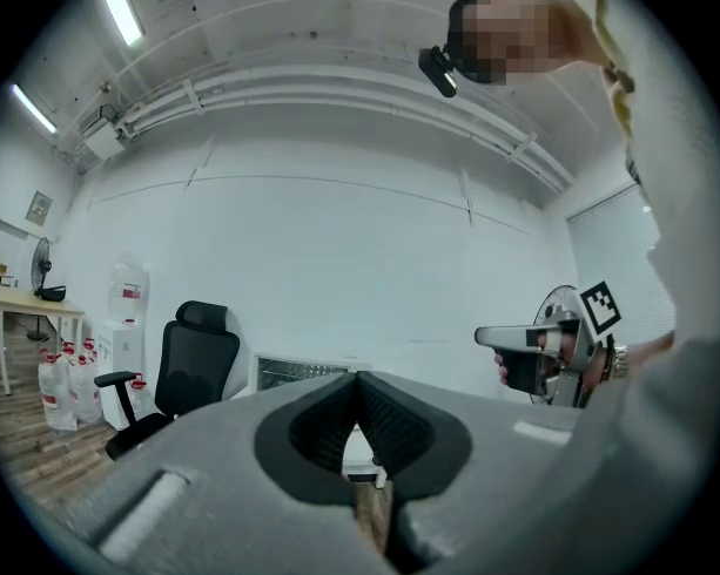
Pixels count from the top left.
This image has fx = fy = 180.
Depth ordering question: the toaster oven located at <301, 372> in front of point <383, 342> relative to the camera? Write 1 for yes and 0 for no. 1
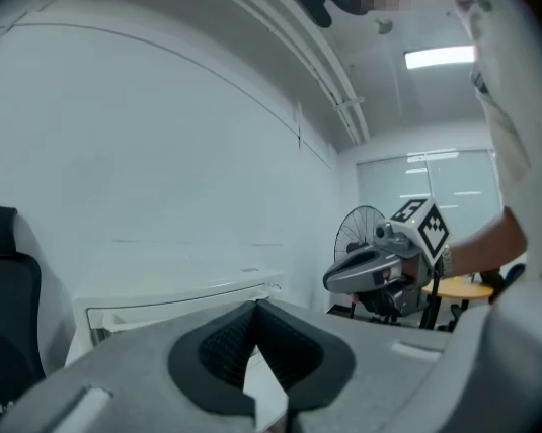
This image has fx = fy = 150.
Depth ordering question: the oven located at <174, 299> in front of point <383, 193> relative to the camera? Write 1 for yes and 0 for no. 1
